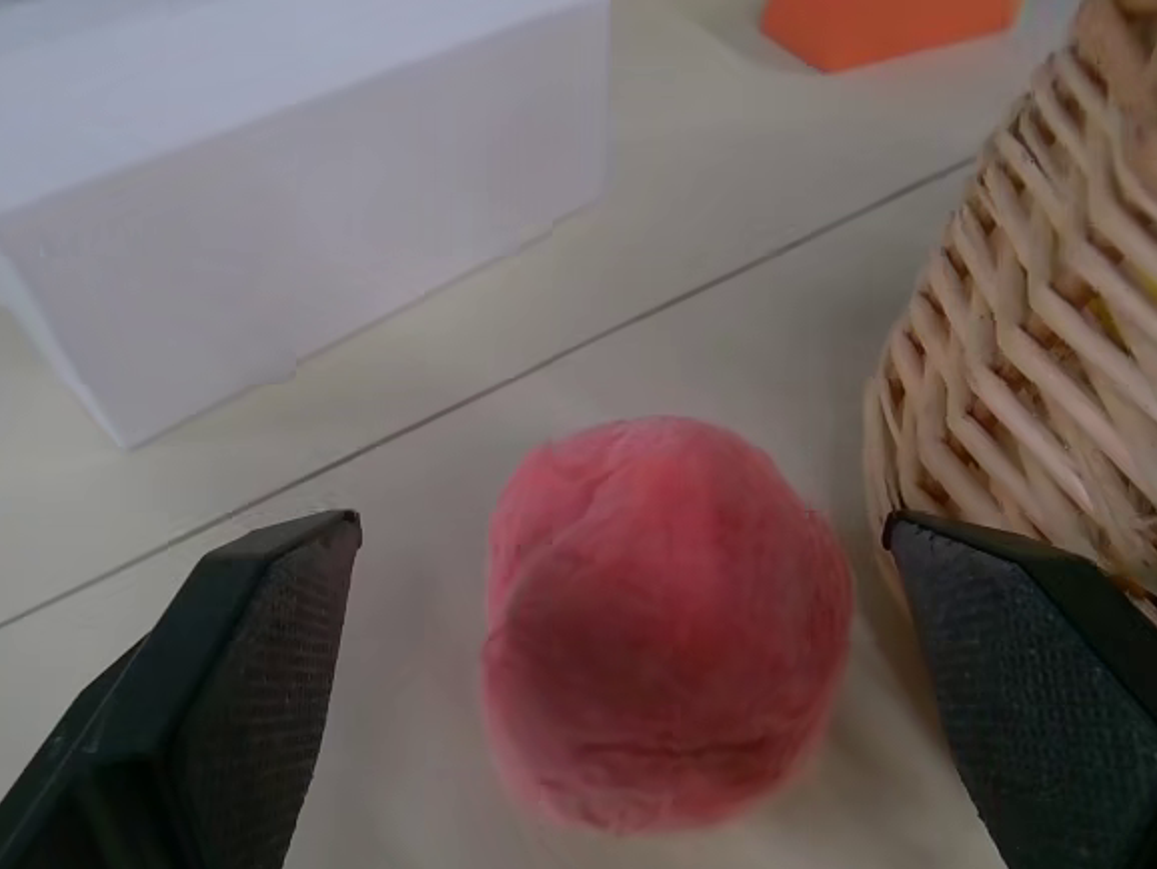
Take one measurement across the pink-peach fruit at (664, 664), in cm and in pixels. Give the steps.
Real size ~ 5.6 cm
Opposite edges: (654, 830), (681, 417)
Size in the image = sqrt((681 - 654)**2 + (830 - 417)**2) = 414 px
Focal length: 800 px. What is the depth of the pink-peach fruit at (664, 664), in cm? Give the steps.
Depth = focal length * real size / size in the image = 800 * 5.6 / 414 = 10.8 cm
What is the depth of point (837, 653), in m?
0.111
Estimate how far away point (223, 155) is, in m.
0.168
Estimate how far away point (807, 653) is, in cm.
10.5
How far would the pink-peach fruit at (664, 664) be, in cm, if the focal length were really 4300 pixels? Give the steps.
Depth = focal length * real size / size in the image = 4300 * 5.6 / 414 = 58.2 cm
